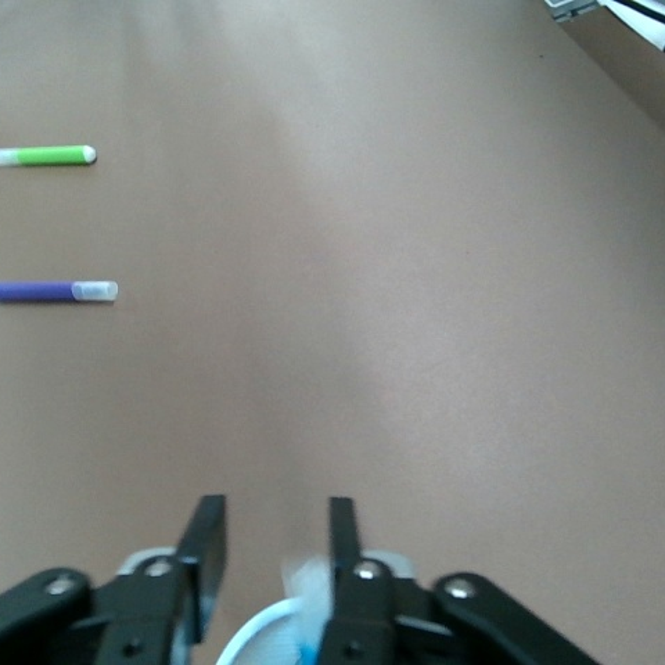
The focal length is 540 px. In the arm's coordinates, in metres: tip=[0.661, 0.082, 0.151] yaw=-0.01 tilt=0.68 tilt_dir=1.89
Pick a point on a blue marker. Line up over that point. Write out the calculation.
Blue marker: pixel (309, 610)
Where the gripper would land: (366, 577)
Error right in the picture ≈ -0.004 m
Error up in the picture ≈ -0.020 m
Picture right, in the arm's axes = (cos(yaw), sin(yaw)) = (cos(-0.01), sin(-0.01)) = (1.000, -0.010)
Picture up, in the arm's axes = (-sin(yaw), cos(yaw)) = (0.010, 1.000)
Move = error right × picture right + error up × picture up = -0.004 × (1.000, -0.010) + (-0.020) × (0.010, 1.000) = (-0.004, -0.020) m
Target = tip + move = (0.661, 0.082) + (-0.004, -0.020) = (0.657, 0.062) m
Length of the move = √((-0.004)² + (-0.020)²) = 0.02040 m
Lined up before the move (within 0.02 m)? 0.02040 ≥ 0.02, so no
